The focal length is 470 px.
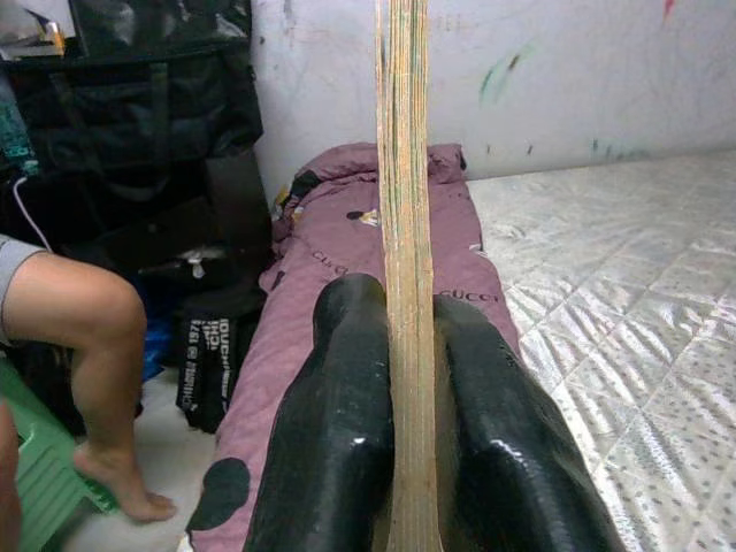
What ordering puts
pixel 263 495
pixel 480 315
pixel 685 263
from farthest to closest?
pixel 685 263
pixel 480 315
pixel 263 495

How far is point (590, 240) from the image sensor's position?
3.139 feet

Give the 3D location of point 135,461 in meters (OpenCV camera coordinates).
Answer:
(-0.467, 0.373, 0.928)

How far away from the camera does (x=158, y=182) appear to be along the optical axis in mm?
974

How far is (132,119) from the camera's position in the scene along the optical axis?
0.914 m

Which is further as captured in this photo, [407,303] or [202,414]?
[202,414]

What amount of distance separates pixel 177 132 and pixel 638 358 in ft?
2.954

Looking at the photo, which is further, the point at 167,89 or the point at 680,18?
the point at 680,18

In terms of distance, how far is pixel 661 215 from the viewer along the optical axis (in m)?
1.013

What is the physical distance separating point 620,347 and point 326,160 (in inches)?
36.12

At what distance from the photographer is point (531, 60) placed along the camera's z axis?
1246 millimetres

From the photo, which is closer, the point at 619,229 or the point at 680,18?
the point at 619,229

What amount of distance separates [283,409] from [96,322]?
78.8cm

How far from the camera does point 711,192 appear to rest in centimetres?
108.9

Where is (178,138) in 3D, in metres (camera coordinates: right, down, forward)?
(-0.381, -0.272, 0.932)

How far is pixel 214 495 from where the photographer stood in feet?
1.759

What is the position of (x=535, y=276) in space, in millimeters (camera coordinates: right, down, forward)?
(308, 3, 867)

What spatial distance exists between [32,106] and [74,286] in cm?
45.0

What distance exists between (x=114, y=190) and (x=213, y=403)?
53.2 centimetres

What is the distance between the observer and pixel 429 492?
7.6 cm

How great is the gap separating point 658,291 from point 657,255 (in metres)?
0.130

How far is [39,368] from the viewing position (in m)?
0.938

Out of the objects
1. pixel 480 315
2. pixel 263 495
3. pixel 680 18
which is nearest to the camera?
pixel 263 495
